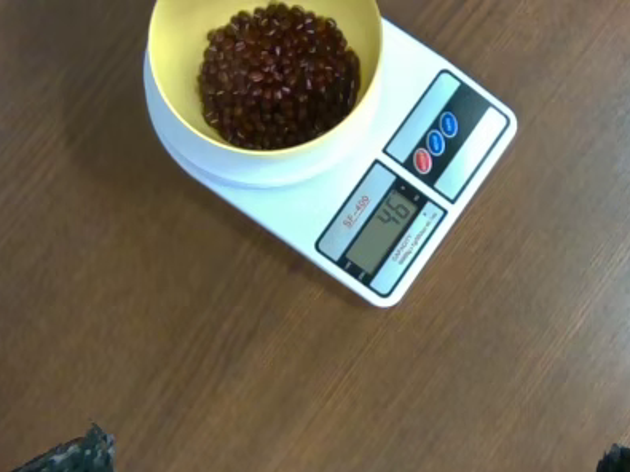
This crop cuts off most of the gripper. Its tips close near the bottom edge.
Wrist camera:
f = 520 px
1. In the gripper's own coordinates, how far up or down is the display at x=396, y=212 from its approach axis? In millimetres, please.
The up/down offset of the display at x=396, y=212 from the tool axis, in the gripper's frame, is 27 millimetres down.
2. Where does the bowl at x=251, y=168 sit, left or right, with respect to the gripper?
left
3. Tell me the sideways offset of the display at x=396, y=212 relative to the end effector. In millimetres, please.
For the display at x=396, y=212: 21 millimetres to the right.
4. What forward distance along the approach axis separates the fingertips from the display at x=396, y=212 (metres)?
0.237 metres forward.
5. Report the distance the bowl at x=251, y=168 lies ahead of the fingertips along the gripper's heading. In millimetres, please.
The bowl at x=251, y=168: 210 millimetres.
